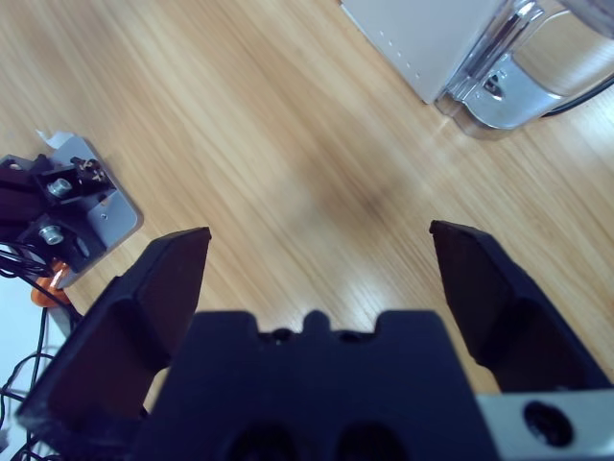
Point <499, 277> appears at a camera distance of 8 cm.
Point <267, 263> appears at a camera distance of 26 cm.
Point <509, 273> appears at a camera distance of 8 cm.
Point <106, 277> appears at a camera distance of 27 cm.
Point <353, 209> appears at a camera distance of 26 cm.
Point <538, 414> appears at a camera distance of 5 cm.
